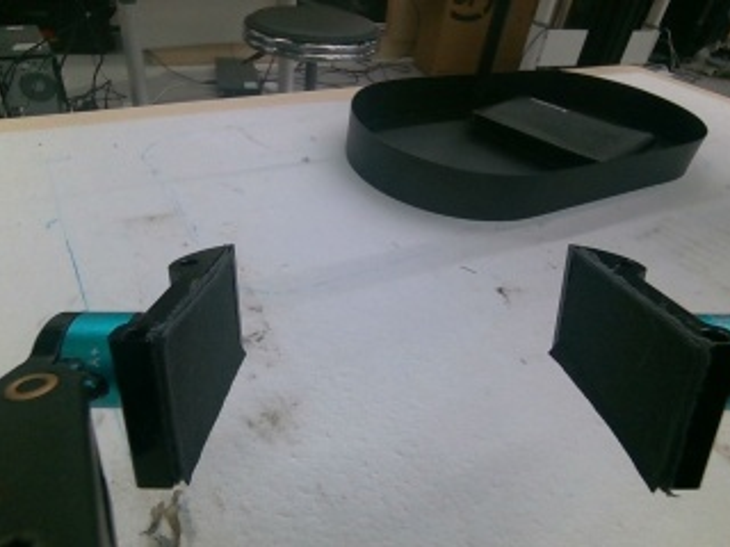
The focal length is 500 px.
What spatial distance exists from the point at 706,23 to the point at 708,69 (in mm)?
281

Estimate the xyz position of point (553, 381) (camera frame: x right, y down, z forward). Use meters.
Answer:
(0.076, 0.044, 0.201)

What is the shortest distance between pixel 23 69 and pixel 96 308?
1.545 metres

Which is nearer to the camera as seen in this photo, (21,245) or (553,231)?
(21,245)

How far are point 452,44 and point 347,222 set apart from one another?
2334mm

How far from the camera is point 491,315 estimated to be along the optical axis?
23.0 centimetres

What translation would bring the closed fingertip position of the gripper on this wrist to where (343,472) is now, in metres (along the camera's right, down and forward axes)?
(-0.015, 0.057, 0.044)

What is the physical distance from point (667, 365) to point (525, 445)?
0.108 meters

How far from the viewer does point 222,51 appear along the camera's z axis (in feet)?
7.041

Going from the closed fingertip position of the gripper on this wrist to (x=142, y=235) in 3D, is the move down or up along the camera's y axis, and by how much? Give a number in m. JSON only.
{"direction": "up", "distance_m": 0.025}

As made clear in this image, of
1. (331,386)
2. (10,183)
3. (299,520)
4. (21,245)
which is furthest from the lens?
(10,183)

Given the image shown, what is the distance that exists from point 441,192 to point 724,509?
0.618ft

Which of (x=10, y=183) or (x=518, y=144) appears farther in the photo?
(x=518, y=144)

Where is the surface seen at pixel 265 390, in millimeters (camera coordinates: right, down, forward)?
(-36, 43, 178)

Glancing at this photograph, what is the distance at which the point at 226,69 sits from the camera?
2.023m

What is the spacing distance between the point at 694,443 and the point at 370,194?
0.818ft

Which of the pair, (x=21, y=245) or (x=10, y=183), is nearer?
(x=21, y=245)

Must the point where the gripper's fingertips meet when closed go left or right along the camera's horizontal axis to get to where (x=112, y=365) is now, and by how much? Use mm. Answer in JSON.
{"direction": "left", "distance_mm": 45}

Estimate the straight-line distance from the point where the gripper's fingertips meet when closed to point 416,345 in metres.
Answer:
0.099

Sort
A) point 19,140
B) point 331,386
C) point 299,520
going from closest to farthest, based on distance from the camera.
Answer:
point 299,520
point 331,386
point 19,140

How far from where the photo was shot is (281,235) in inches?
10.19

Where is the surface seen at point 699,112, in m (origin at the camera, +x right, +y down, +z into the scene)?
(0.380, -0.183, 0.565)

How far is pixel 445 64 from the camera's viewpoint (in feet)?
7.782

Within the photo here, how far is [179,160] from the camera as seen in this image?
31.3cm

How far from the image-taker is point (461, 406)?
184 millimetres

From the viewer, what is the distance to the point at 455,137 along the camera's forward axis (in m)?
0.395

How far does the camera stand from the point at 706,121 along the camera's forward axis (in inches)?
21.24
